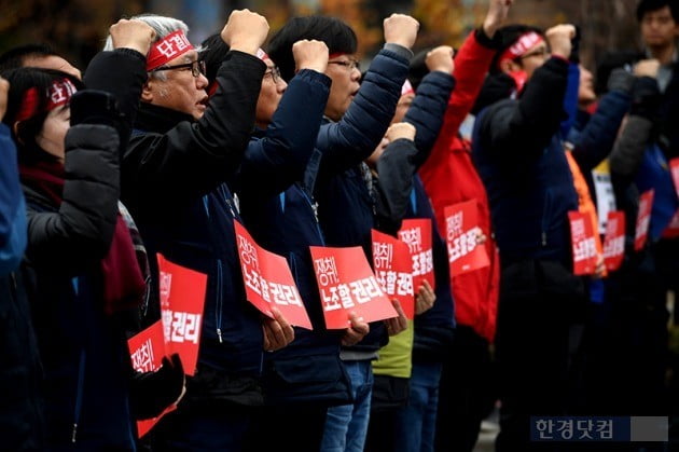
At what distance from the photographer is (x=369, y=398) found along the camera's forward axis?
1202 centimetres

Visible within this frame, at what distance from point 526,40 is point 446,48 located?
3.35 meters

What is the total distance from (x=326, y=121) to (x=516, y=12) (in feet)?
126

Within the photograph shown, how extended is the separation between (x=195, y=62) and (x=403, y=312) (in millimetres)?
2537

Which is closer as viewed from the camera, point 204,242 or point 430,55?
point 204,242

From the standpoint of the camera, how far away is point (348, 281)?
11352 millimetres

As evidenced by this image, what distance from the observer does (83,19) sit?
36.9 m

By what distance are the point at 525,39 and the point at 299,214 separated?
683cm

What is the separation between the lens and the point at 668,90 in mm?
22219

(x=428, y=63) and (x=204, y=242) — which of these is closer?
(x=204, y=242)

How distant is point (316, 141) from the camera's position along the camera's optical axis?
1106cm

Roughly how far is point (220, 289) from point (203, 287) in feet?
0.78

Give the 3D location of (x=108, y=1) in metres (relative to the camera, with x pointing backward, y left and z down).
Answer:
(-37.44, 2.82, -2.73)

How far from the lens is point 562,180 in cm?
1645

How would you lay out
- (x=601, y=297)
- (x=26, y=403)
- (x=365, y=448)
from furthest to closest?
1. (x=601, y=297)
2. (x=365, y=448)
3. (x=26, y=403)

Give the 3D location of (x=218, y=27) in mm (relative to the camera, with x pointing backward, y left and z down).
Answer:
(-47656, 1882, -3077)

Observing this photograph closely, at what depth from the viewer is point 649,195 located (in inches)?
787

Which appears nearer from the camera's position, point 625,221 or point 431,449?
point 431,449

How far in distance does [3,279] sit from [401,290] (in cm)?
511

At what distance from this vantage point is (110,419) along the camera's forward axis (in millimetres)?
8203

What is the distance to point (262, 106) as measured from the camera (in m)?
11.2

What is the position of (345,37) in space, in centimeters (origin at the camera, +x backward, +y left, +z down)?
(-1206, -2, -74)

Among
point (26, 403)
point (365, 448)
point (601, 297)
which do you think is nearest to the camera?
point (26, 403)
